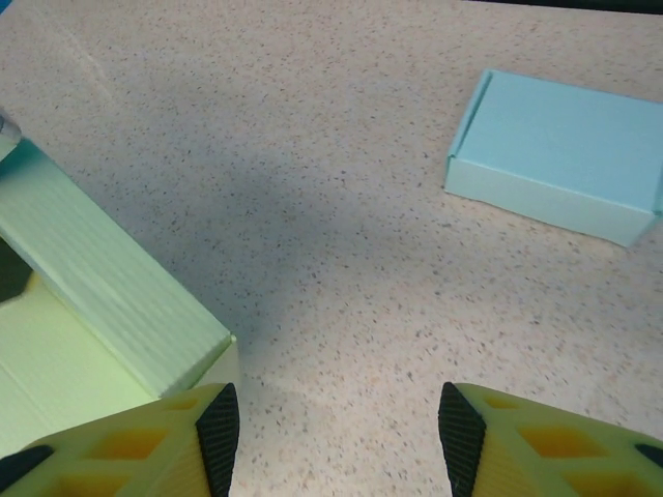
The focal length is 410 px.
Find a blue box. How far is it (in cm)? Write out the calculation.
Pixel: (554, 155)
Opposite edges: (547, 223), (574, 87)
Size in the image = sqrt((574 - 547)^2 + (223 - 87)^2) = 139 px
Real size: about 11.3 cm
Distance = focal length * real size / size in the image = 410 * 11.3 / 139 = 33.3 cm
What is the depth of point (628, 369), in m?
0.279
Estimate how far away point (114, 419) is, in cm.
7.1
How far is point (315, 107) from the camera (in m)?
0.424
